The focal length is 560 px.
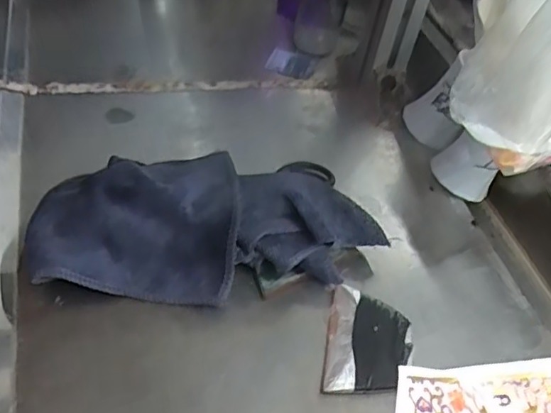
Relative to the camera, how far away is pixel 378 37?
0.561 m

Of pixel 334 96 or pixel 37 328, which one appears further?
pixel 334 96

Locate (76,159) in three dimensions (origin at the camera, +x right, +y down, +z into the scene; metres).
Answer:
(-0.198, -0.047, 0.556)

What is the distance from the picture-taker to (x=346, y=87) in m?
0.616

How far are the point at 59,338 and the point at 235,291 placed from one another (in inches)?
4.69

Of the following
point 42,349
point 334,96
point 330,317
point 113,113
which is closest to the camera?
point 42,349

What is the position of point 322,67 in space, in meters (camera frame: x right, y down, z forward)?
(0.055, -0.162, 0.648)

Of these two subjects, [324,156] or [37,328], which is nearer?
[37,328]

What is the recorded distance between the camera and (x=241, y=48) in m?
0.795

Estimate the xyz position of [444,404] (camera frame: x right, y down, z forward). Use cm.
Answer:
(8.6, 10.1, 28.5)

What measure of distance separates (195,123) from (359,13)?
250mm

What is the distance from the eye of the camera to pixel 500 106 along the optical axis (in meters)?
0.274

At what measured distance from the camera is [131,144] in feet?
1.824

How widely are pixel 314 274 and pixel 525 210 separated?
239mm

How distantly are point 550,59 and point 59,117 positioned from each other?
1.423ft

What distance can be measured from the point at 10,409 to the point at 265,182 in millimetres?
221

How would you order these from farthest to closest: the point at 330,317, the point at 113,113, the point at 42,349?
the point at 113,113 > the point at 330,317 > the point at 42,349

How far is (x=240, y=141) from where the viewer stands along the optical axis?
1.827 ft

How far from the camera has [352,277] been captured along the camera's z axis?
1.459 feet

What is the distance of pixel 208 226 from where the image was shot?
1.297ft

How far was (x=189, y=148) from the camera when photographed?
0.515m

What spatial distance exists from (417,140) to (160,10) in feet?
1.647

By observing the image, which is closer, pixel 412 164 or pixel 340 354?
pixel 340 354
